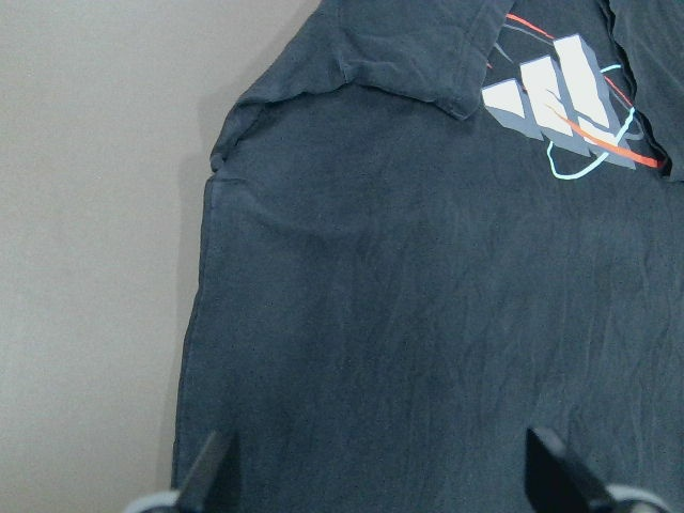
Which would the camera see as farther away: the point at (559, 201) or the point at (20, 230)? point at (559, 201)
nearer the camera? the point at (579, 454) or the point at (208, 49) point at (208, 49)
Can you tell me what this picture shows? A dark garment with a white, grey, red and pale blue printed design lies partly folded on a plain light surface, with the gripper's fingertips visible at the bottom edge.
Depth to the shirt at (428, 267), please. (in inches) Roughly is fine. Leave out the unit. 12
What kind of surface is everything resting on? A plain, light greyish-beige surface
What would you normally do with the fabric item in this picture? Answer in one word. Wear
